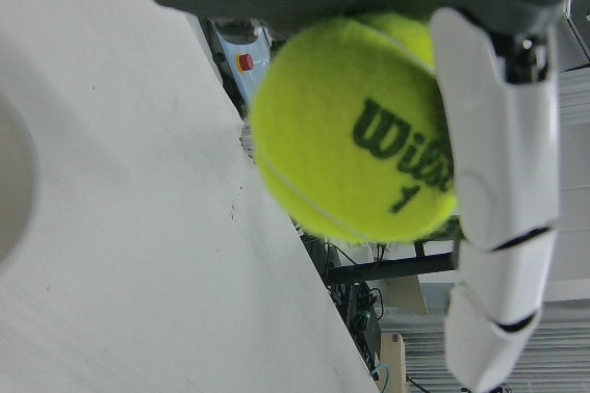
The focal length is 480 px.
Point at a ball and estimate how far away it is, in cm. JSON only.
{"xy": [348, 123], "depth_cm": 9.5}
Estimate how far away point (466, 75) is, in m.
0.077
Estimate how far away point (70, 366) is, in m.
0.318
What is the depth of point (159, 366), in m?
0.408
